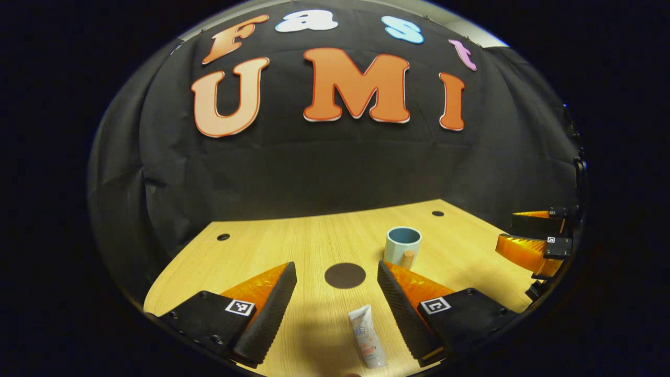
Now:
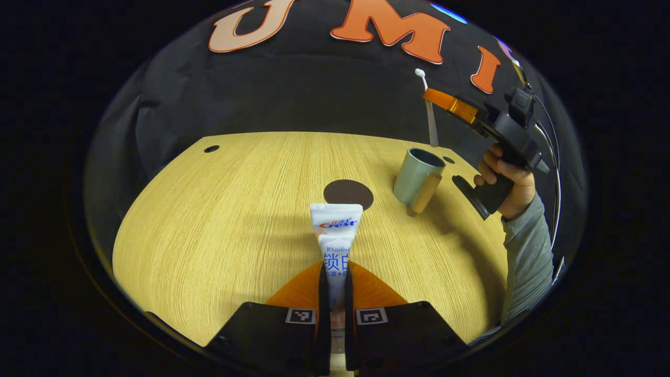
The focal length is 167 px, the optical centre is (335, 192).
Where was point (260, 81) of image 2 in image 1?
[254, 171]
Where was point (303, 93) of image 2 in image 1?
[295, 181]
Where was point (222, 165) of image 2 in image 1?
[237, 255]
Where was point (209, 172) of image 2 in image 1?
[222, 261]
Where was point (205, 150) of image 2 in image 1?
[217, 237]
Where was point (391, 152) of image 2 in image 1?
[380, 225]
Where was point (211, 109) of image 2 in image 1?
[213, 195]
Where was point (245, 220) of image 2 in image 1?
hidden
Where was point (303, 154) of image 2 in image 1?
[304, 243]
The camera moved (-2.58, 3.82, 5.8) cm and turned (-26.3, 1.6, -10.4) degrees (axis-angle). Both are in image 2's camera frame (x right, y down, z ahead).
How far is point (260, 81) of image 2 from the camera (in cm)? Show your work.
Same point in image 1: (254, 171)
Lens distortion: too large to triangulate
Depth by eye: about 41.8 cm
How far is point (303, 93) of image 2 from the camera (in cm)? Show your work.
Same point in image 1: (295, 181)
Lens distortion: too large to triangulate
Depth by eye: about 48.1 cm
